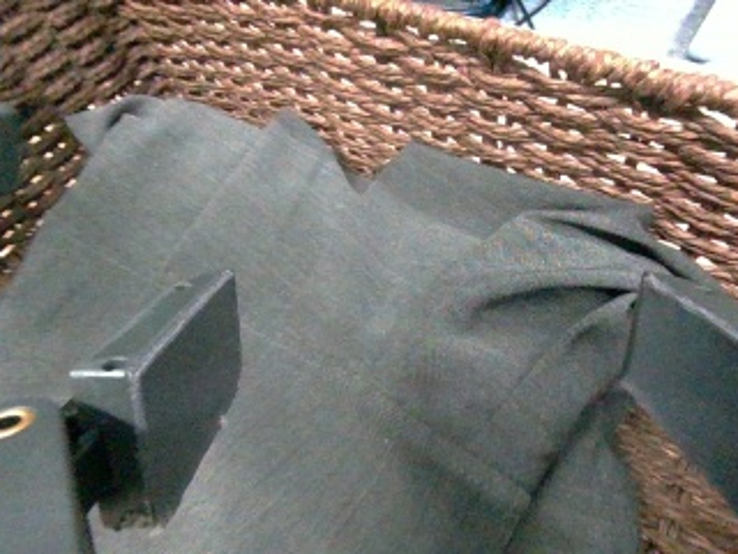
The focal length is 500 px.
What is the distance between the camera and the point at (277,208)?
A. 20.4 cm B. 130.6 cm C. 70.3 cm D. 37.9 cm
A.
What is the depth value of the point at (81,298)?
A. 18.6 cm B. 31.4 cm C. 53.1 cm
A.
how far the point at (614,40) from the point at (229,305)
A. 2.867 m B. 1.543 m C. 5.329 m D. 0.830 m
B.
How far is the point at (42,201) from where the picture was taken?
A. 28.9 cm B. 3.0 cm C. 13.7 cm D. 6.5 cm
A.
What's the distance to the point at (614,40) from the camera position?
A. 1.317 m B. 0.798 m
A.
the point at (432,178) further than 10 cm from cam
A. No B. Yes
B.
